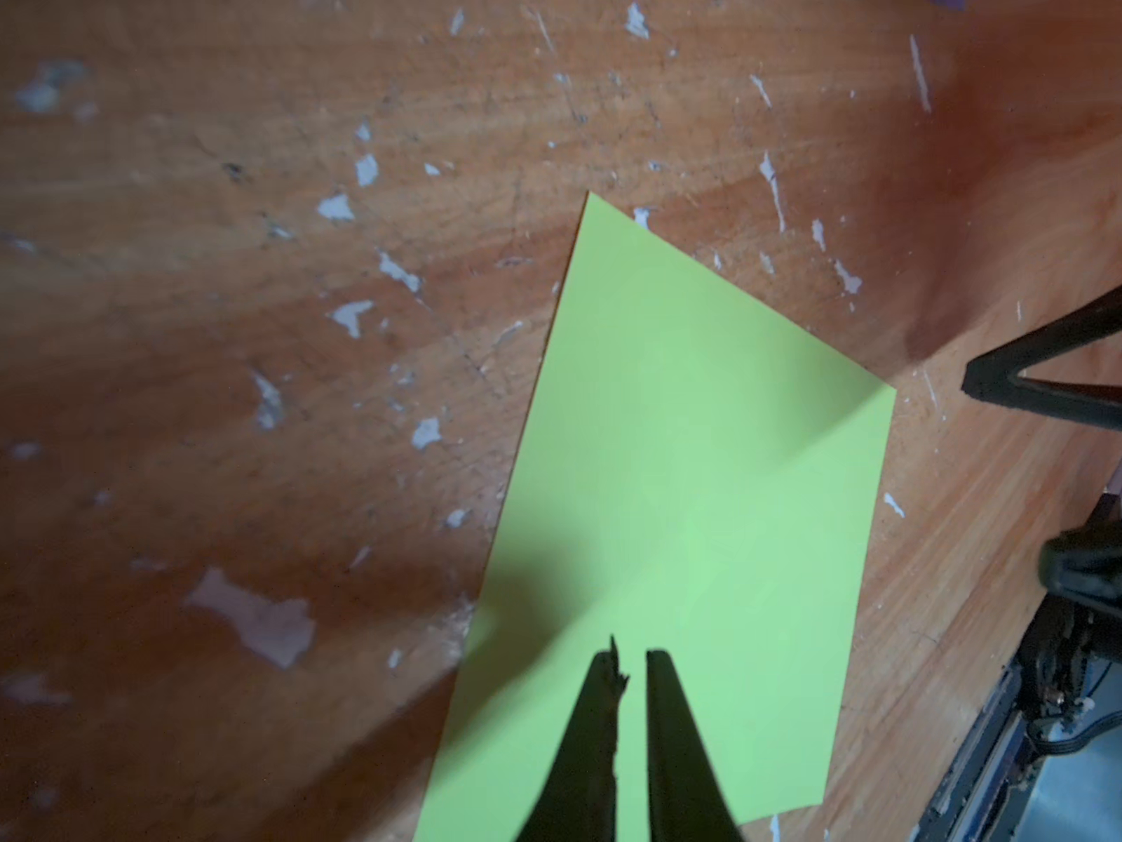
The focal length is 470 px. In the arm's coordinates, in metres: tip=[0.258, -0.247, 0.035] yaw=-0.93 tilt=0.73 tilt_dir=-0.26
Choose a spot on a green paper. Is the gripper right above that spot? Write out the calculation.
Green paper: pixel (688, 516)
Where the gripper would land: (578, 636)
Offset right in the picture ≈ 0.034 m
Offset up in the picture ≈ 0.022 m
Picture right, in the arm's axes = (cos(yaw), sin(yaw)) = (cos(-0.93), sin(-0.93)) = (0.598, -0.802)
Picture up, in the arm's axes = (-sin(yaw), cos(yaw)) = (0.802, 0.598)
Move = offset right × picture right + offset up × picture up = 0.034 × (0.598, -0.802) + 0.022 × (0.802, 0.598) = (0.038, -0.014) m
New position = tip + move = (0.258, -0.247) + (0.038, -0.014) = (0.296, -0.261) m
Distance to move = √(0.038² + (-0.014)²) = 0.040 m
Lined up (within 0.02 m)? 0.040 ≥ 0.02, so no
